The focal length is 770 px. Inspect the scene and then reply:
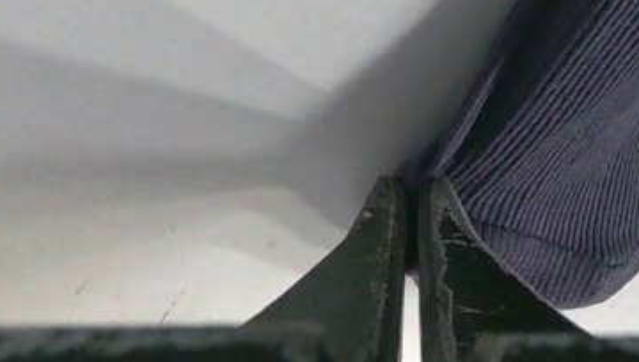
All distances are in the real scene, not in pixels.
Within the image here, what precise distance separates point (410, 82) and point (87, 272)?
7.0cm

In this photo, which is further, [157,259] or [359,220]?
[157,259]

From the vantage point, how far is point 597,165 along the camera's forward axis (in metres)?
0.171

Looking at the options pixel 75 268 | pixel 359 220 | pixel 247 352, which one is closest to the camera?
pixel 247 352

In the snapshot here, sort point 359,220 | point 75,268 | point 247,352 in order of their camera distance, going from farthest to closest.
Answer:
point 75,268 → point 359,220 → point 247,352

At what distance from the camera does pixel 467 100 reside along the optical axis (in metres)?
0.150

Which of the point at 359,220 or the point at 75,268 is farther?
the point at 75,268

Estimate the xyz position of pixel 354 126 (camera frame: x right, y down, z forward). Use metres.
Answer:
(0.007, -0.011, 0.151)

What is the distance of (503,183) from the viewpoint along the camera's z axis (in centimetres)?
15.9

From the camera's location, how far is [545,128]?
0.496ft

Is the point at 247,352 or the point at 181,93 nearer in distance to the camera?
the point at 247,352

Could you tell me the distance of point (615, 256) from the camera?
0.191 m

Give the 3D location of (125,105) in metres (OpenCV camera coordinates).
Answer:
(-0.031, -0.013, 0.130)

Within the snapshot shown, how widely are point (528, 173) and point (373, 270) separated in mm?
74

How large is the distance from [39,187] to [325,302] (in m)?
0.067

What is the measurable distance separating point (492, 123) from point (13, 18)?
0.287 ft

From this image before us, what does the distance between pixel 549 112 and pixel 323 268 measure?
71 millimetres

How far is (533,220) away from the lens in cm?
17.3

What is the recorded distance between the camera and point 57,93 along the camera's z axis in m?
0.125

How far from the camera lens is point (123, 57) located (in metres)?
0.125

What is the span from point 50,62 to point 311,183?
56mm

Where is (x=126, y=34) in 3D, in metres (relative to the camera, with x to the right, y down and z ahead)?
(-0.030, -0.023, 0.122)

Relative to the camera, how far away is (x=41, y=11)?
0.379 ft
